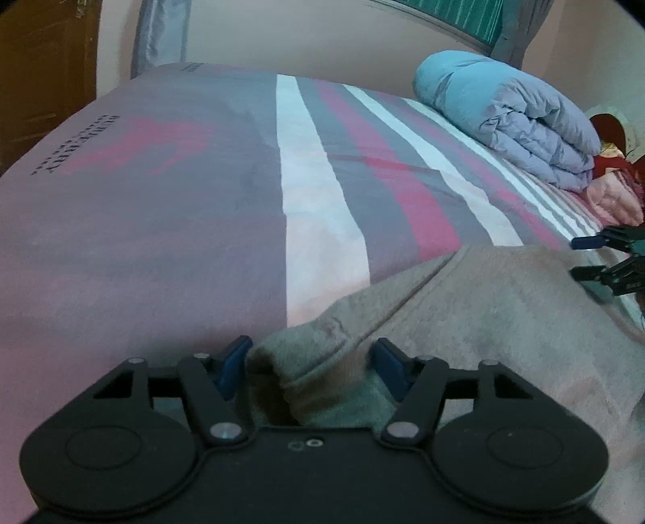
camera to the surface at 250,158 distance pls
1: 10 in
2: 23 in

1

camera to the bed sheet at 161,225 distance pls
1: 13 in
2: 4 in
3: 7 in

3

camera to the rolled blue-grey quilt at 515,117 distance pls
1: 2 in
2: 22 in
3: 5 in
4: 10 in

2

camera to the surface at 473,168 distance pls
1: 16 in
2: 8 in

1

camera to the surface at 274,116 distance pls
1: 115 in
2: 29 in
3: 58 in
4: 15 in

4

camera to the surface at 332,71 distance pls
1: 119 in
2: 74 in
3: 191 in
4: 46 in

4

What's the range from the camera to the surface at 517,448?
1: 3 in
2: 2 in

2

